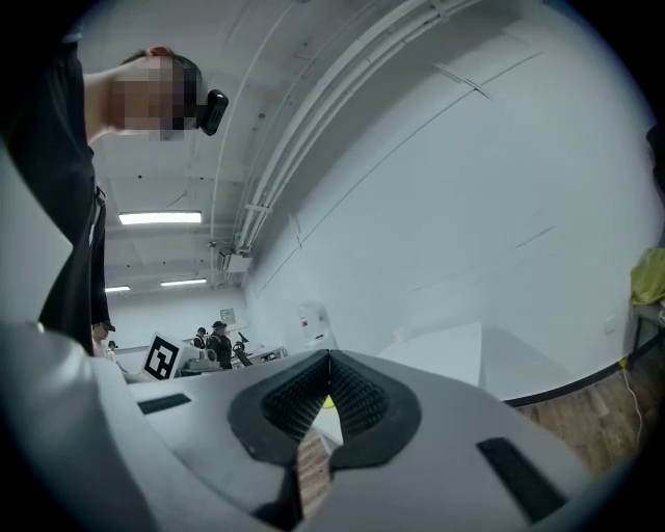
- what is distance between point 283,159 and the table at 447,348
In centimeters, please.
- 207.1 cm
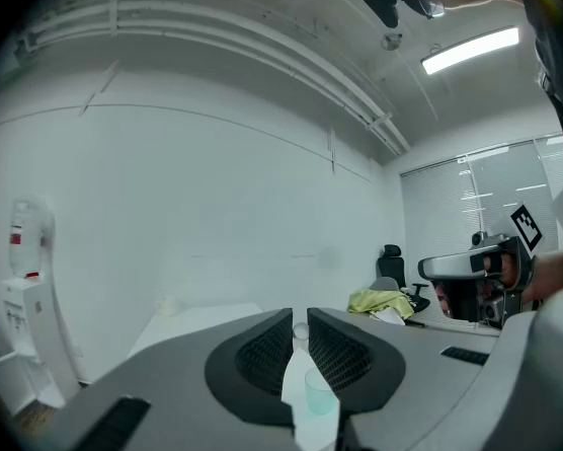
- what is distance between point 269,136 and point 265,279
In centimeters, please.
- 117.9 cm
